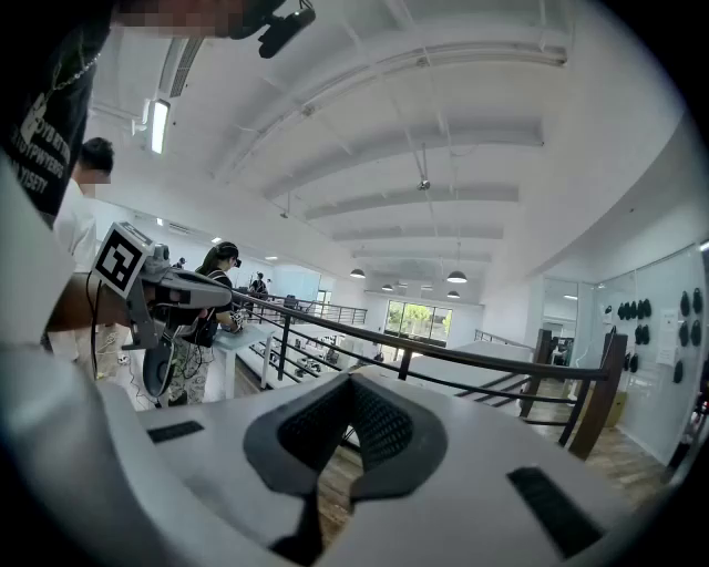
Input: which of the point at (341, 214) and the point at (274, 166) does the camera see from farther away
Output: the point at (341, 214)
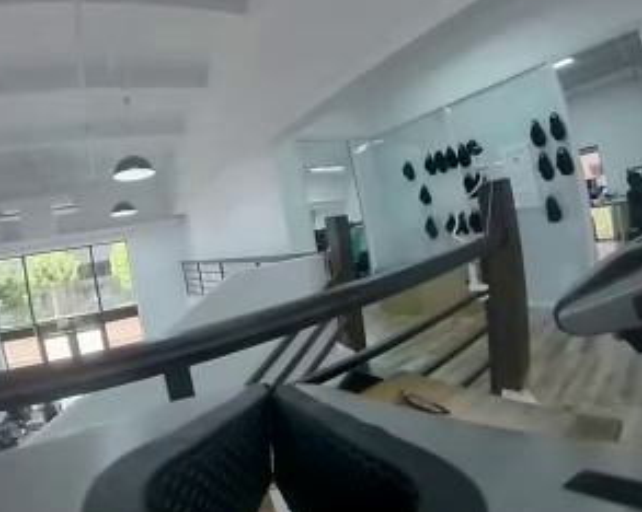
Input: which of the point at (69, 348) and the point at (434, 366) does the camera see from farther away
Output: the point at (69, 348)
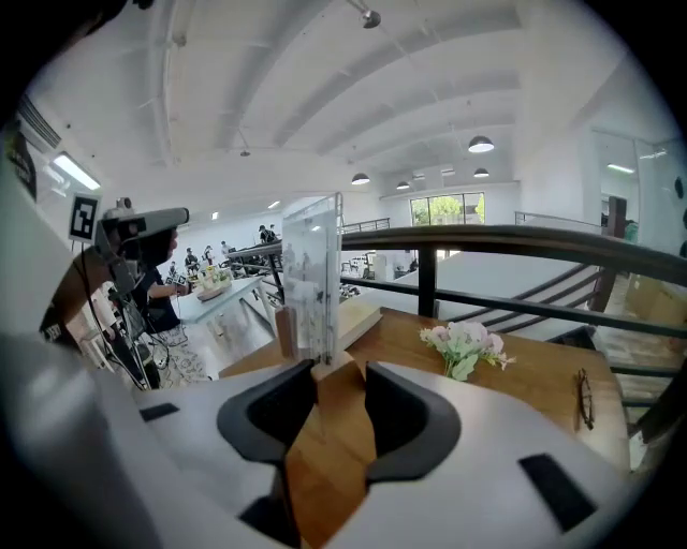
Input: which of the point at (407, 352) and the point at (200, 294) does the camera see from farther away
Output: the point at (200, 294)
